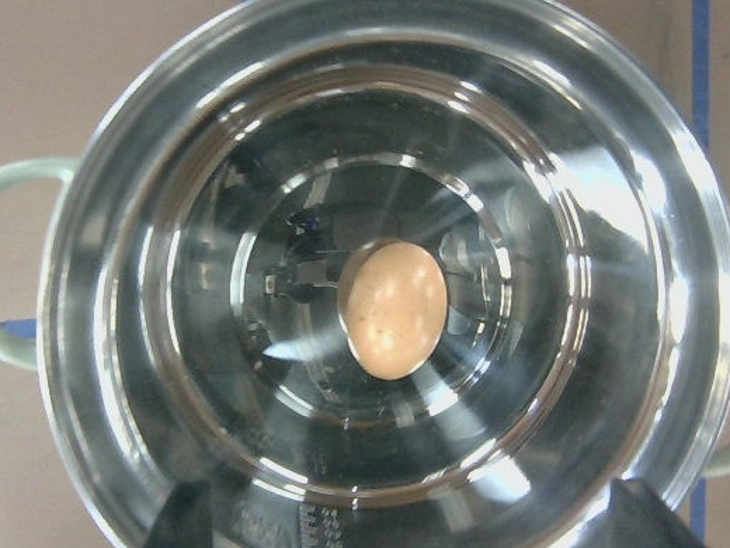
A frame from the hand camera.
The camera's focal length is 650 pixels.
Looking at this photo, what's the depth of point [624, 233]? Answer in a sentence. Point [624, 233] has a depth from the camera of 25.6 centimetres.
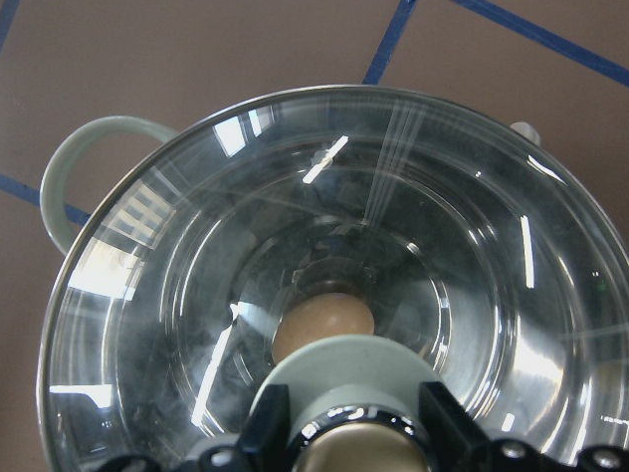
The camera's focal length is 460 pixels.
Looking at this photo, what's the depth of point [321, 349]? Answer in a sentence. Point [321, 349] has a depth from the camera of 14.1 centimetres.
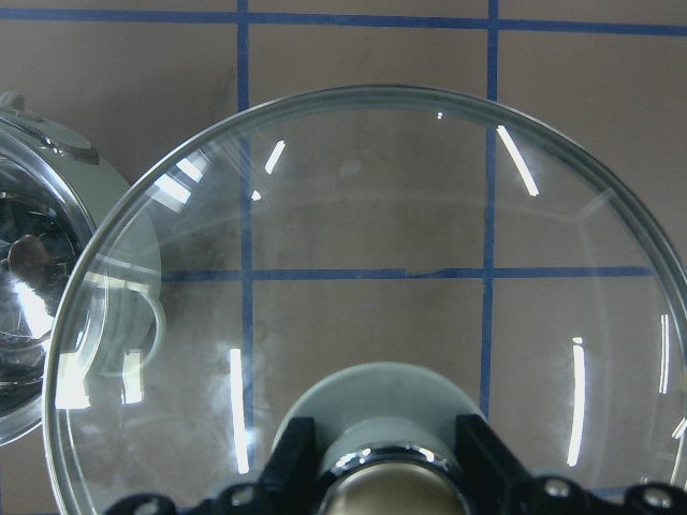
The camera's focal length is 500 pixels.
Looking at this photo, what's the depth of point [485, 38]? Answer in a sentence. Point [485, 38] has a depth from the camera of 47.2 centimetres.
